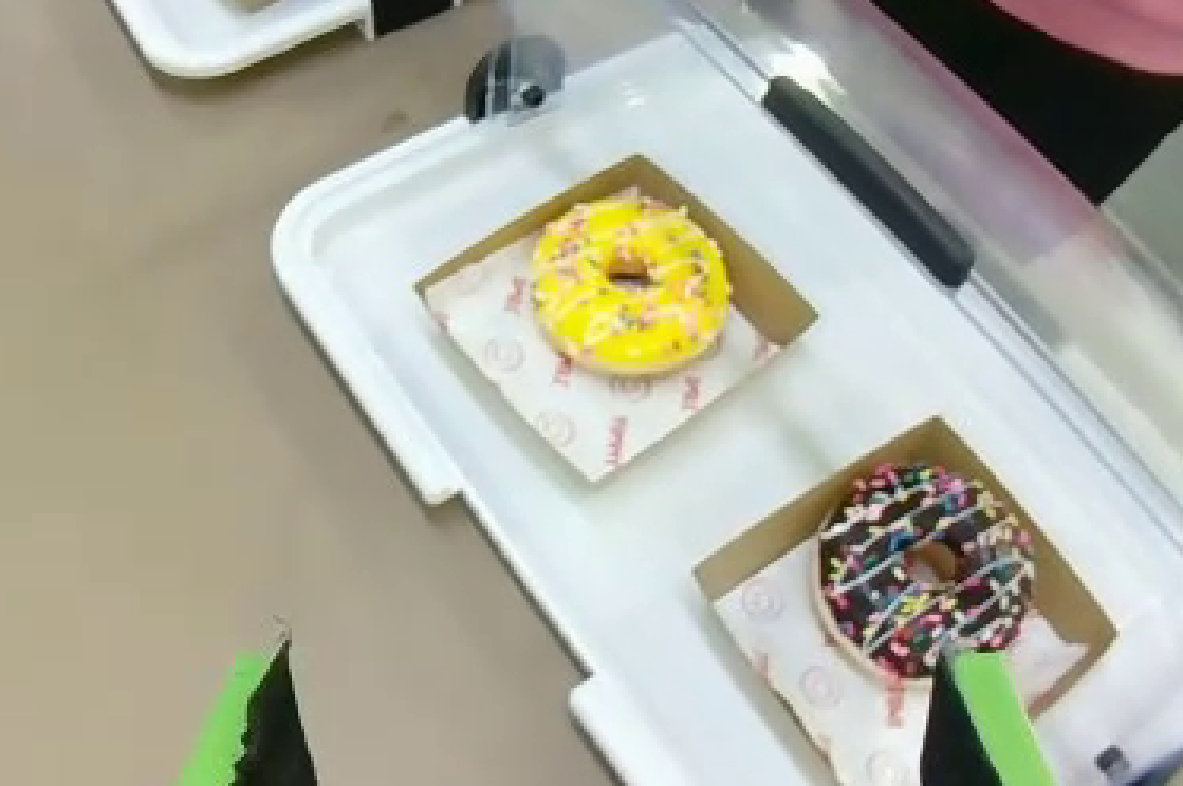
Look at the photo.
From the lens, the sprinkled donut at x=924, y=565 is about 18 inches away.
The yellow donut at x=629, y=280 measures 4 inches across.
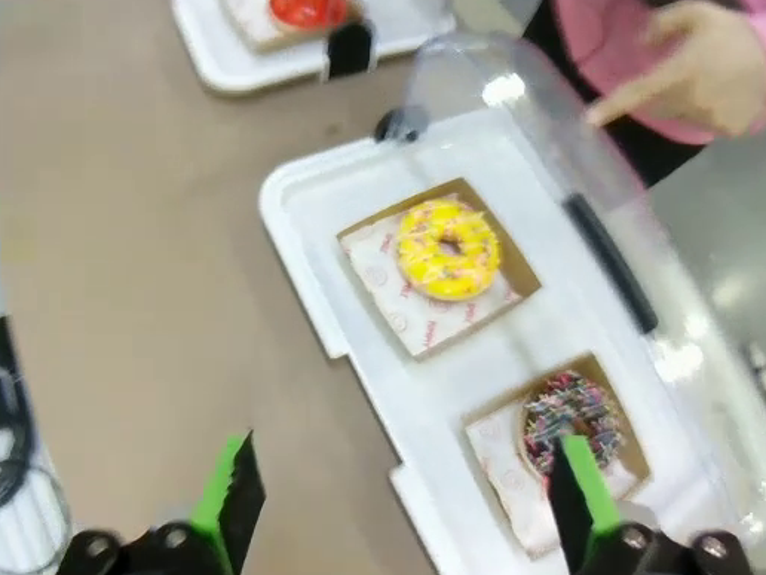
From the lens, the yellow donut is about 19 inches away.
